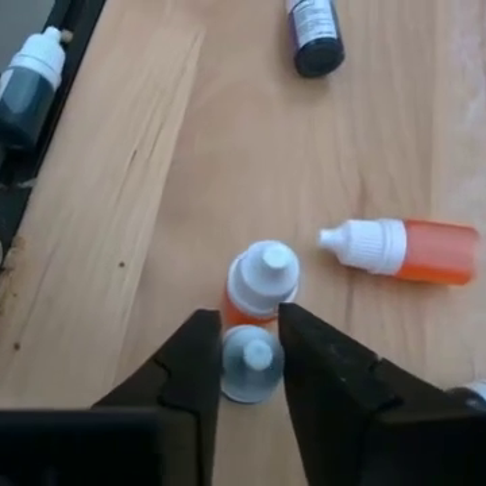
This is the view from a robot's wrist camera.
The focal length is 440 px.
**With x counting up from the image's left edge, would assigning the white cap @ (266,267)'s x to the small white-capped bottle @ (413,250) by mistake give an x that is too large or too small? Return JSON.**
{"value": "too small"}

**If the white cap @ (266,267) were nudged slightly leftward in the image, would it get farther sideways from the small white-capped bottle @ (413,250)? Return JSON.**
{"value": "yes"}

